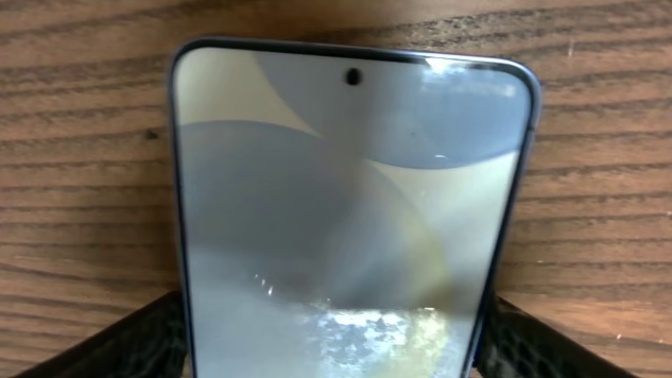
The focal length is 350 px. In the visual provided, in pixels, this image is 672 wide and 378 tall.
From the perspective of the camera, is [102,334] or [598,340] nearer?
[102,334]

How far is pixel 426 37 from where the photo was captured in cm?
7.4

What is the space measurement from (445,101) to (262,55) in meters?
0.036

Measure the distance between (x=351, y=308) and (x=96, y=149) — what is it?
0.073 metres

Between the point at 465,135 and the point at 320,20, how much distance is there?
0.039 m

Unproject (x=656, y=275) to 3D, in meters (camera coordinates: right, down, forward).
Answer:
(0.086, 0.023, 0.091)

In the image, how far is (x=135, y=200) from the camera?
3.41 inches

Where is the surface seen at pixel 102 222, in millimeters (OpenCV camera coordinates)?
(-60, 9, 89)

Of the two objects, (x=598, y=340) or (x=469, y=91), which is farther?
(x=598, y=340)

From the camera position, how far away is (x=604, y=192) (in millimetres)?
84

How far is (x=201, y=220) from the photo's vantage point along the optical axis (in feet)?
0.253

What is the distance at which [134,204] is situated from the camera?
0.087m

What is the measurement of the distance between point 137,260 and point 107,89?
0.044m

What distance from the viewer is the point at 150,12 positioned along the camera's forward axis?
2.86 inches

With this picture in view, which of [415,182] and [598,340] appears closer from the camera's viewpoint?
[415,182]

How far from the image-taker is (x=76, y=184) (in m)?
0.086

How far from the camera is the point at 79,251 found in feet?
0.302

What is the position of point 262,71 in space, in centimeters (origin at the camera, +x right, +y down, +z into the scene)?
(-1.4, -2.2, 6.6)

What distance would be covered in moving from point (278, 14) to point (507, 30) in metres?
0.049

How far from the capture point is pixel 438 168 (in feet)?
0.234

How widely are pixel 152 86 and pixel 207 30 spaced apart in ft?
0.060
